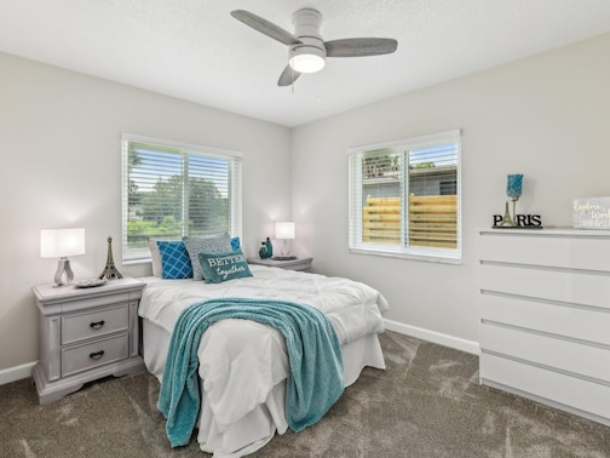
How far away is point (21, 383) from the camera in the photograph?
2.75m

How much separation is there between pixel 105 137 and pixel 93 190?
1.71 ft

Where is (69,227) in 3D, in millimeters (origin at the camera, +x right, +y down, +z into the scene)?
(-2079, -20, 3078)

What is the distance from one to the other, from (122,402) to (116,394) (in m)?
0.16

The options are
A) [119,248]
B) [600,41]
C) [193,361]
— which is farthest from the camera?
[119,248]

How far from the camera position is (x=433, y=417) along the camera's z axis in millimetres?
2286

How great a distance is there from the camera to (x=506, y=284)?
2591mm

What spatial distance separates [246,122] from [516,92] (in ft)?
9.84

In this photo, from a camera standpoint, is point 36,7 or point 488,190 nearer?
point 36,7

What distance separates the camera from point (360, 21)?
2.31 metres

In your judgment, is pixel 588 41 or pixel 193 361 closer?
pixel 193 361

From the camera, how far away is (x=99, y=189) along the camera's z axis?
3.25 meters

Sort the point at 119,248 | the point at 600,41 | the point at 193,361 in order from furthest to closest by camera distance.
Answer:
the point at 119,248
the point at 600,41
the point at 193,361

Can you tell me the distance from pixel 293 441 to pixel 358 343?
3.11ft

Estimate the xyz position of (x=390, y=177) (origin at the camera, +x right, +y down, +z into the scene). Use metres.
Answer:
(0.98, -0.59, 3.96)

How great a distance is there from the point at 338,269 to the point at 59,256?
2.91 metres

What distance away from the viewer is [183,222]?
12.9 ft

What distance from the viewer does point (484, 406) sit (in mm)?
2409

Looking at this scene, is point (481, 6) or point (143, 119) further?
point (143, 119)

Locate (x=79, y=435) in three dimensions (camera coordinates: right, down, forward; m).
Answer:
(-1.35, 1.23, 2.12)

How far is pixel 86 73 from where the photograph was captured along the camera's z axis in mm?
3125

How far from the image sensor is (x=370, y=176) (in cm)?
415

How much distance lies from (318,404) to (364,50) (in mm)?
2251
